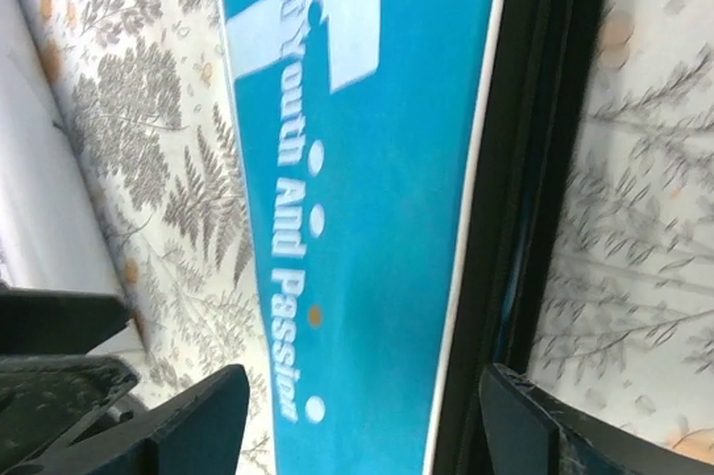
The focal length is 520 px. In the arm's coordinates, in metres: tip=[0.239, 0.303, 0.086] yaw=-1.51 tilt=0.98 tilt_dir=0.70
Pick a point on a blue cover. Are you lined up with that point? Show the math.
Blue cover: pixel (356, 82)
Going straight down, the gripper lands at: (419, 361)
Gap right in the image ≈ -0.028 m
Gap up in the image ≈ 0.094 m
Image right, in the arm's axes = (cos(yaw), sin(yaw)) = (cos(-1.51), sin(-1.51)) = (0.061, -0.998)
Image up, in the arm's axes = (-sin(yaw), cos(yaw)) = (0.998, 0.061)
Move = gap right × image right + gap up × image up = -0.028 × (0.061, -0.998) + 0.094 × (0.998, 0.061) = (0.092, 0.034) m
Target = tip + move = (0.239, 0.303) + (0.092, 0.034) = (0.331, 0.337) m
Distance to move = √(0.092² + 0.034²) = 0.098 m
Lined up (within 0.02 m)? 0.098 ≥ 0.02, so no
